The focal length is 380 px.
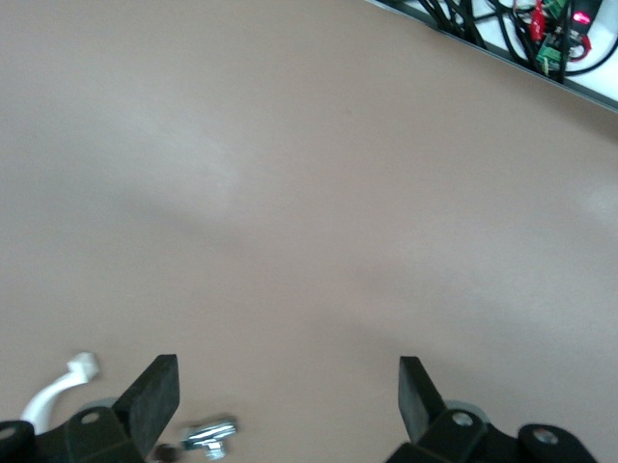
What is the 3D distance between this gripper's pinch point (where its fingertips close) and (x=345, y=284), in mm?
254

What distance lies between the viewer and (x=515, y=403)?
0.412 meters

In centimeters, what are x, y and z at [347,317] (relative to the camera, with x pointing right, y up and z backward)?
(3.9, -9.1, -41.5)

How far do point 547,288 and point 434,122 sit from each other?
8.61 inches

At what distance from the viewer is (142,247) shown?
16.54 inches

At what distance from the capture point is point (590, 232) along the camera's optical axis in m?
0.400

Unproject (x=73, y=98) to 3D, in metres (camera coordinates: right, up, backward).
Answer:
(-0.266, 0.153, -0.415)

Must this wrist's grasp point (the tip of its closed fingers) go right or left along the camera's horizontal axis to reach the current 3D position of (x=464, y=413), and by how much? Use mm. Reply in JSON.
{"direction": "right", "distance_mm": 54}

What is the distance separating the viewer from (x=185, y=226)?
417 millimetres

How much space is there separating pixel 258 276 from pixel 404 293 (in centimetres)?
16.2

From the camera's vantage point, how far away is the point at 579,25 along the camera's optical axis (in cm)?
38.5

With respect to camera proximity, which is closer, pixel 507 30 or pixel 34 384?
pixel 507 30

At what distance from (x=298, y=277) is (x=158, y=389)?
28.7 centimetres

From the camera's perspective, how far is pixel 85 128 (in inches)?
16.37

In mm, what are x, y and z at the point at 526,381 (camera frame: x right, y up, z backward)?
(238, -162, -411)

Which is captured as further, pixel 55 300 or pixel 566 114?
pixel 55 300

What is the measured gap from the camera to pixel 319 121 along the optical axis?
40.6 cm

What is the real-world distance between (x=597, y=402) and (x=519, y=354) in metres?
0.101

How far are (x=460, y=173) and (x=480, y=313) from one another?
15.5cm

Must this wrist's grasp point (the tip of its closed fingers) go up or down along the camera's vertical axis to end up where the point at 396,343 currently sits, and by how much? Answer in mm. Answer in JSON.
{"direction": "down", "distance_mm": 58}

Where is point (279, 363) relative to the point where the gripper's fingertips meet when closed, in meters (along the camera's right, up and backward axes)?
(-0.026, -0.081, -0.256)

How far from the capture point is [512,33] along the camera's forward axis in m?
0.399

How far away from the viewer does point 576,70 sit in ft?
1.297

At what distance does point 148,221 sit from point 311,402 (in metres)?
0.275
